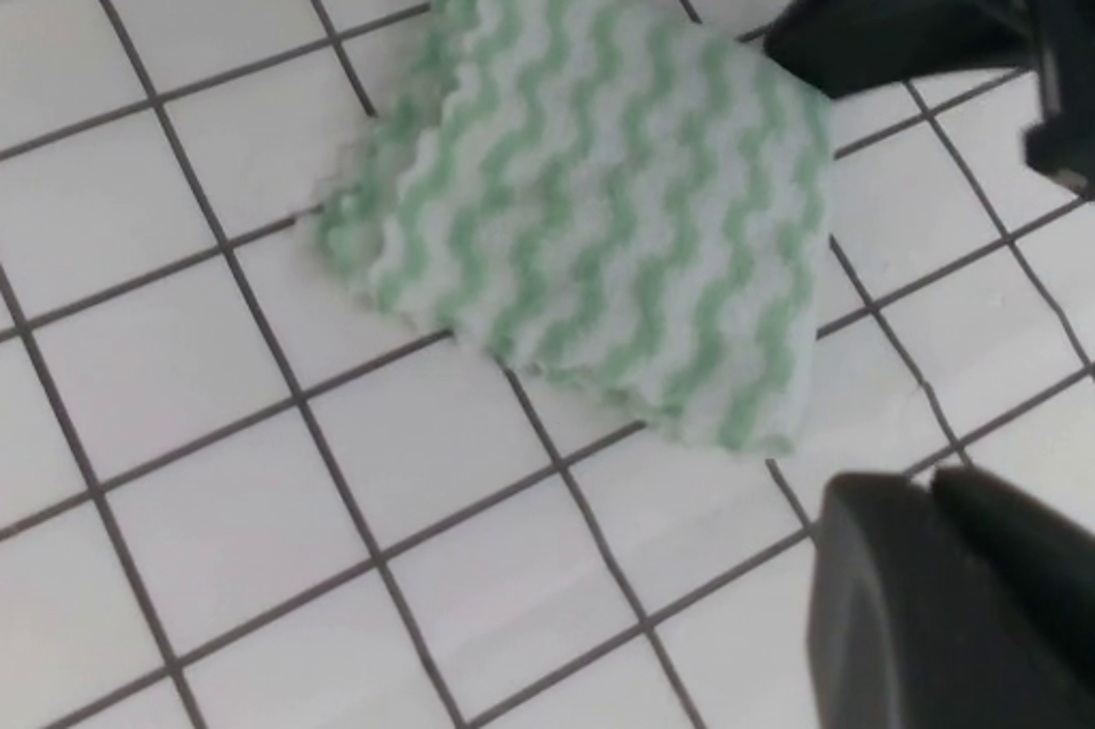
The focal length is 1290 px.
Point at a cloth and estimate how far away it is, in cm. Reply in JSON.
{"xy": [583, 191], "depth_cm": 32.3}
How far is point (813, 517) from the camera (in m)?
0.308
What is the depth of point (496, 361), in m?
0.305
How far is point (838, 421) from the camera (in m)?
0.318
